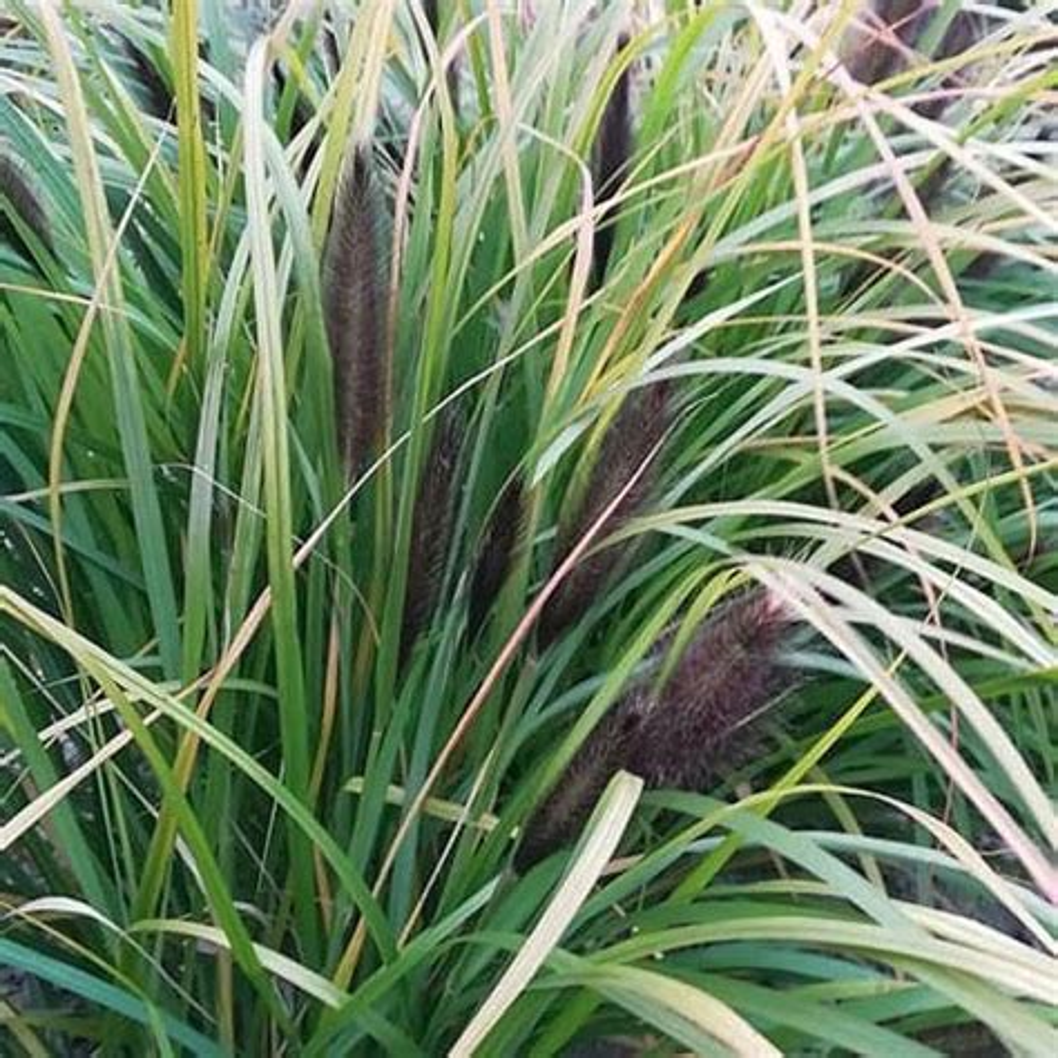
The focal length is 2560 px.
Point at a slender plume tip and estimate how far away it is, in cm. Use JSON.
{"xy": [358, 311], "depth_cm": 93.9}
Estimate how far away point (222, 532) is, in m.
1.06
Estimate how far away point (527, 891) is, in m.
0.96
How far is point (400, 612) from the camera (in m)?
0.99
